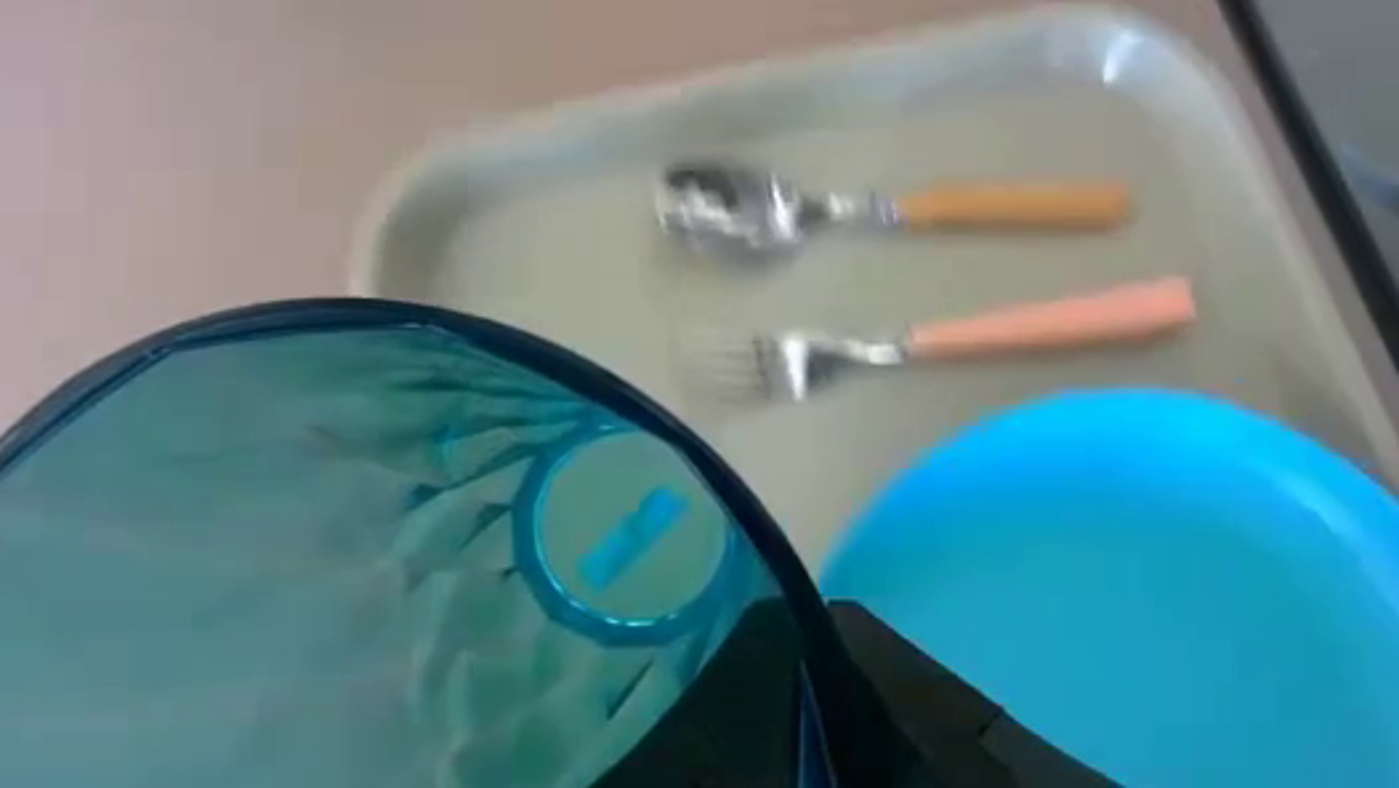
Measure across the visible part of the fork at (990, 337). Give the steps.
True size: about 17.6 cm
Edge pixels: (689, 371), (1194, 315)
Size in the image = sqrt((1194 - 689)^2 + (371 - 315)^2) = 508 px
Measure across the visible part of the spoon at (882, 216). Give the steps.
True size: about 16.3 cm
Edge pixels: (654, 206), (1106, 227)
Size in the image = sqrt((1106 - 654)^2 + (227 - 206)^2) = 452 px
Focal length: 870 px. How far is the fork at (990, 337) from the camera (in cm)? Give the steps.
Depth = focal length * true size / size in the image = 870 * 17.6 / 508 = 30.1 cm
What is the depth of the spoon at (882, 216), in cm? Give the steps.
Depth = focal length * true size / size in the image = 870 * 16.3 / 452 = 31.4 cm
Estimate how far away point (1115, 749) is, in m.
0.276
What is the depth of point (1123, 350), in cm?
30.3
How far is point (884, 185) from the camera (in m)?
0.309
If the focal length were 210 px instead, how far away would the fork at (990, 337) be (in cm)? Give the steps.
Depth = focal length * true size / size in the image = 210 * 17.6 / 508 = 7.3 cm
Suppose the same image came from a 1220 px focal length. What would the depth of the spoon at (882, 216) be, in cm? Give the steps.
Depth = focal length * true size / size in the image = 1220 * 16.3 / 452 = 44.0 cm
